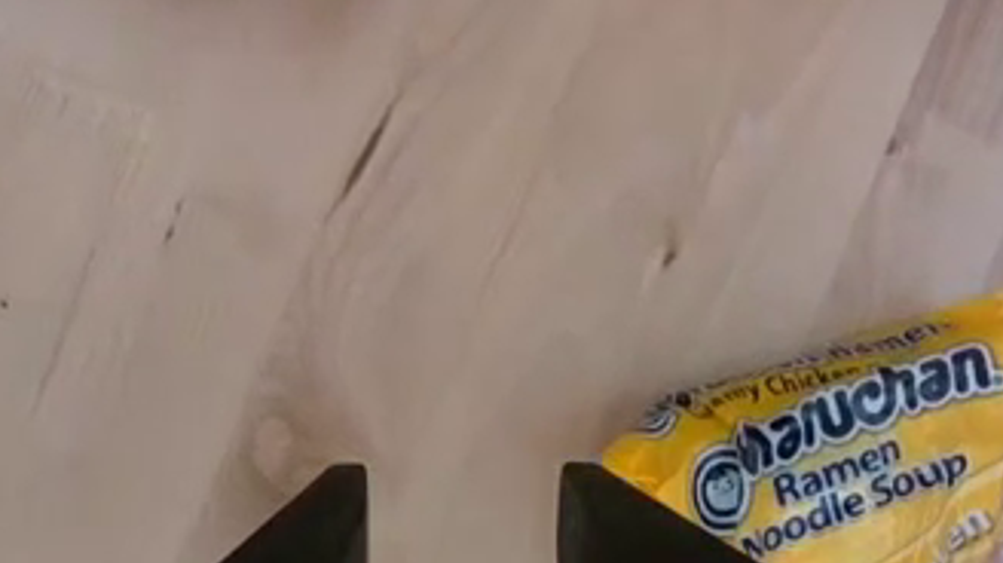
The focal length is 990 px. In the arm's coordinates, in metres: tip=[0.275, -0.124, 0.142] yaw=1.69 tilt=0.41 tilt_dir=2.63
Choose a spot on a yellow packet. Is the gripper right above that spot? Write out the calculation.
Yellow packet: pixel (882, 488)
Where the gripper would land: (264, 391)
Offset right in the picture ≈ 0.153 m
Offset up in the picture ≈ -0.024 m
Picture right, in the arm's axes = (cos(yaw), sin(yaw)) = (cos(1.69), sin(1.69)) = (-0.119, 0.993)
Picture up, in the arm's axes = (-sin(yaw), cos(yaw)) = (-0.993, -0.119)
Move = offset right × picture right + offset up × picture up = 0.153 × (-0.119, 0.993) + (-0.024) × (-0.993, -0.119) = (0.006, 0.155) m
Target = tip + move = (0.275, -0.124) + (0.006, 0.155) = (0.281, 0.031) m
Length of the move = √(0.006² + 0.155²) = 0.155 m
Lined up (within 0.02 m)? 0.155 ≥ 0.02, so no
